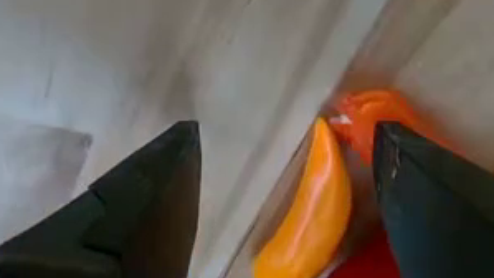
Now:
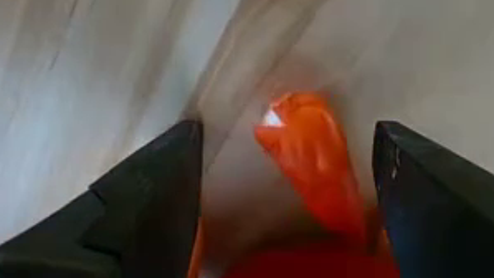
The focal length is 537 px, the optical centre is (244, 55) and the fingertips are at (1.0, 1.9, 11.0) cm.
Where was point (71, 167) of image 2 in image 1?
[228, 144]
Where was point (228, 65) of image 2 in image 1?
[380, 44]
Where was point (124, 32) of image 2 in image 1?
[294, 12]
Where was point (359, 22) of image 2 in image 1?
out of view
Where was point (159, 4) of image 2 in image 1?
out of view
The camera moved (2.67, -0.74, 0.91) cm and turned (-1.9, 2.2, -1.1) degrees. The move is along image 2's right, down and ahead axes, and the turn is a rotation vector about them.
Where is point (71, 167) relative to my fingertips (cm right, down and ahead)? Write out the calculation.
In image 1: (228, 144)
Lens distortion: small
Without the rotation = (228, 144) rotated by (1.9, -2.2, 1.1) degrees = (206, 125)
Disparity in x = 206 - 71 = 135 px
Pixels from centre = 206 - 244 = -38 px
Depth = (focal length * move right - pixels from centre * move ahead) / disparity = (537 * 2.67 - (-38) * 0.91) / 135 = (1433.79 - (-34.58)) / 135 = 1468.37 / 135 = 10.9 cm
Right of the camera = (x - centre x) * depth / focal length = (71 - 244) * 10.9 / 537 = -3.5 cm
Down from the camera = (y - centre y) * depth / focal length = (167 - 55) * 10.9 / 537 = 2.3 cm
From the fingertips = (right, down, depth) - fingertips = (-3.5, 2.3, 10.9) - (1.0, 1.9, 11.0) = (-4.5, 0.4, -0.1) cm
Between the fingers? maybe
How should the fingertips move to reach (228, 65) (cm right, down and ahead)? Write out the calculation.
In image 1: (380, 44)
Lens distortion: small
Without the rotation = (380, 44) rotated by (1.9, -2.2, 1.1) degrees = (359, 29)
Disparity in x = 359 - 228 = 131 px
Pixels from centre = 359 - 244 = 115 px
Depth = (focal length * move right - pixels from centre * move ahead) / disparity = (537 * 2.67 - 115 * 0.91) / 131 = (1433.79 - 104.65) / 131 = 1329.14 / 131 = 10.1 cm
Right of the camera = (x - centre x) * depth / focal length = (228 - 244) * 10.1 / 537 = -0.3 cm
Down from the camera = (y - centre y) * depth / focal length = (65 - 55) * 10.1 / 537 = 0.2 cm
From the fingertips = (right, down, depth) - fingertips = (-0.3, 0.2, 10.1) - (1.0, 1.9, 11.0) = (-1.3, -1.7, -0.9) cm
Between the fingers? no
